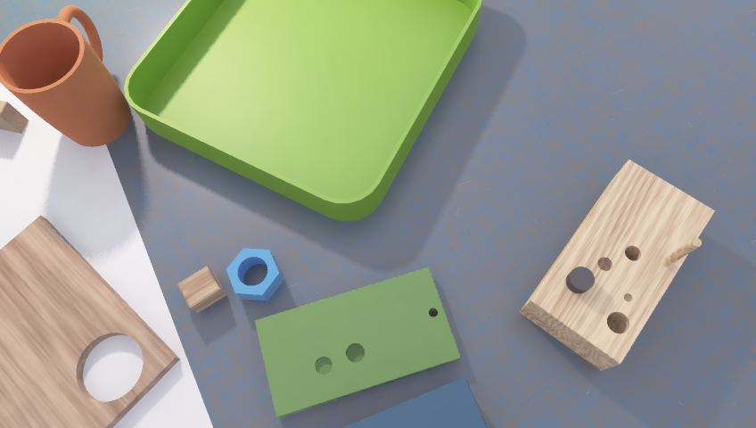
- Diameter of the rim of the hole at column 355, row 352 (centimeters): 1.5 cm
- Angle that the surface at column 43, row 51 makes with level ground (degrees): 89 degrees
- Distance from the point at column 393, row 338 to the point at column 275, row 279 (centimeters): 10.7 cm
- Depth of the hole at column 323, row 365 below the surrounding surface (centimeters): 0.4 cm
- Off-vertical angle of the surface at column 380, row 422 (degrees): 90 degrees
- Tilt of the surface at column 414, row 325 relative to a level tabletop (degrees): 0 degrees
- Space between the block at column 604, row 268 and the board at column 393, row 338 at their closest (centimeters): 6.0 cm
